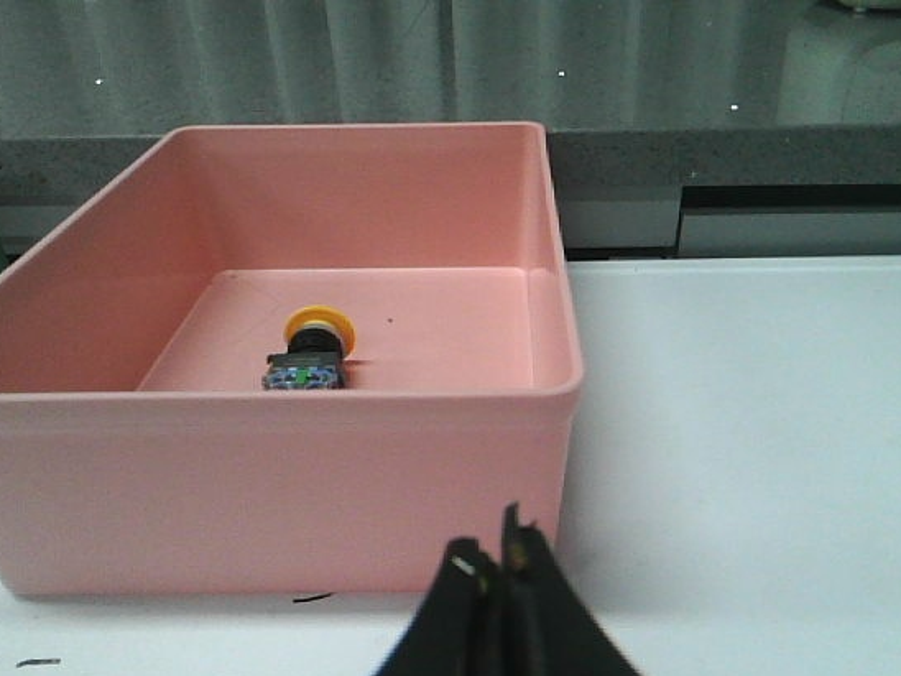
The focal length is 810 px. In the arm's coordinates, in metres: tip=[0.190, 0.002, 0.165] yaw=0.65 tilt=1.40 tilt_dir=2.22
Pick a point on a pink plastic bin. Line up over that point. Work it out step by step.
Pink plastic bin: at (277, 477)
Where the gripper would land: below the image
Offset right in the image ≈ -0.080 m
Offset up in the image ≈ 0.141 m
Image right, in the arm's axes = (cos(yaw), sin(yaw)) = (cos(0.65), sin(0.65)) = (0.796, 0.605)
Image up, in the arm's axes = (-sin(yaw), cos(yaw)) = (-0.605, 0.796)
Move = offset right * image right + offset up * image up = -0.080 * (0.796, 0.605) + 0.141 * (-0.605, 0.796) = (-0.149, 0.064) m
Target = tip + move = (0.190, 0.002) + (-0.149, 0.064) = (0.041, 0.066) m
Length of the move = sqrt((-0.149)^2 + 0.064^2) = 0.162 m
Lined up to begin with (within 0.02 m)? 0.162 >= 0.02, so no
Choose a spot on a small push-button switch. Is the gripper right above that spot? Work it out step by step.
Small push-button switch: at (309, 349)
Where the gripper would land: below the image
Offset right in the image ≈ -0.101 m
Offset up in the image ≈ 0.289 m
Image right, in the arm's axes = (cos(yaw), sin(yaw)) = (cos(0.65), sin(0.65)) = (0.796, 0.605)
Image up, in the arm's axes = (-sin(yaw), cos(yaw)) = (-0.605, 0.796)
Move = offset right * image right + offset up * image up = -0.101 * (0.796, 0.605) + 0.289 * (-0.605, 0.796) = (-0.255, 0.169) m
Target = tip + move = (0.190, 0.002) + (-0.255, 0.169) = (-0.065, 0.171) m
Length of the move = sqrt((-0.255)^2 + 0.169^2) = 0.306 m
Lined up (within 0.02 m)? 0.306 >= 0.02, so no
